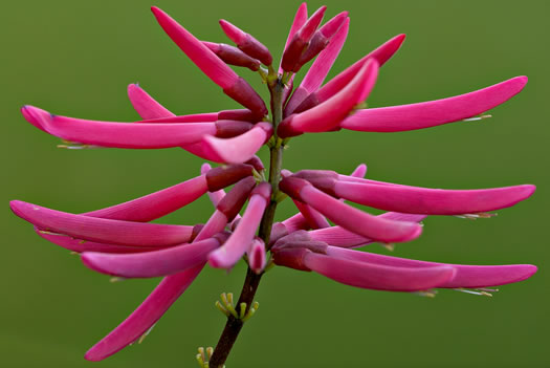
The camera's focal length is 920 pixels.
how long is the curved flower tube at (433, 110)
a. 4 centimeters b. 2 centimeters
a
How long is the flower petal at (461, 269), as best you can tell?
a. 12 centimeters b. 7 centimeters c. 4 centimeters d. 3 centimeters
c
